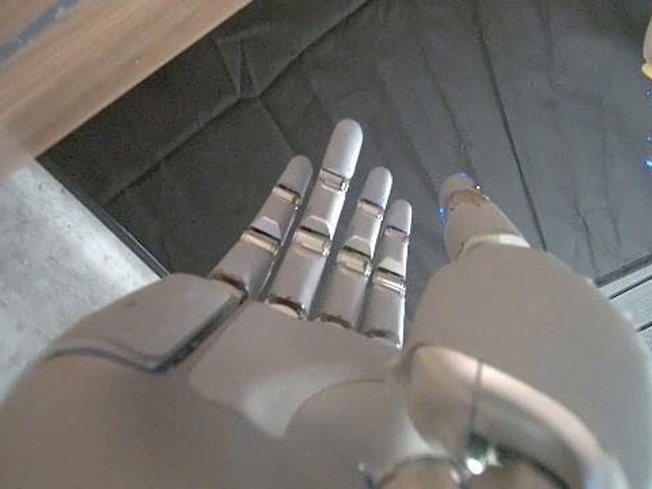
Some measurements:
the depth at pixel (78, 300) in centimetres? Answer: ~59.2 centimetres.
Of pixel (94, 95) and pixel (250, 212), which is a longer way from the camera? Answer: Pixel (250, 212).
For the log: distance between pixel (95, 29) and pixel (94, 95) in centimetres? Answer: ~17.5 centimetres.
Need to know if pixel (95, 29) is further from the camera than pixel (192, 170). Write 1 for yes and 0 for no. Answer: 0
Is pixel (432, 61) less than 31 centimetres away from where the picture was taken? Write 1 for yes and 0 for no. Answer: 0
need distance pixel (333, 124) to pixel (192, 170)
Give it in centimetres. Answer: ~28.7 centimetres.
